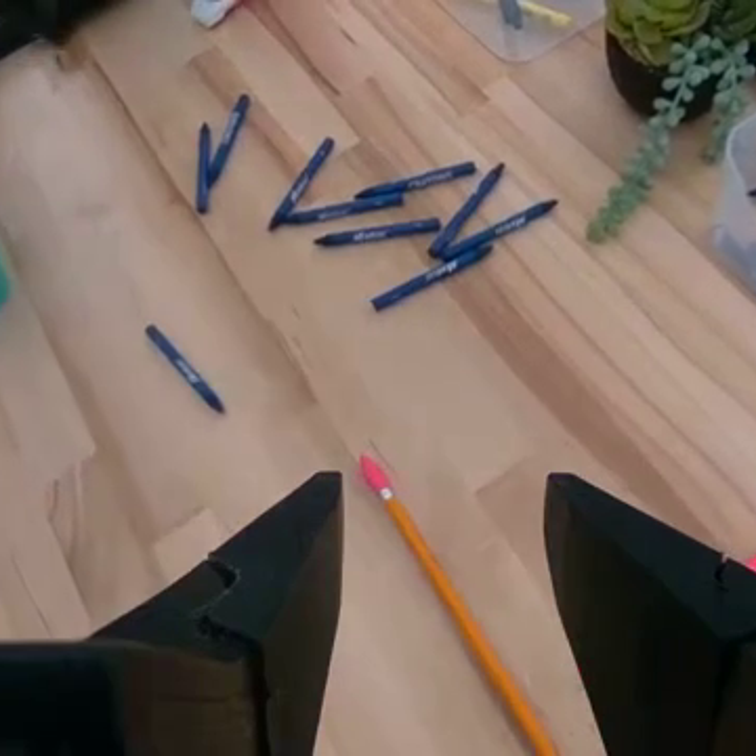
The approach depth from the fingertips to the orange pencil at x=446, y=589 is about 21.2 cm.
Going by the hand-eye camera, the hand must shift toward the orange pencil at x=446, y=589 down.
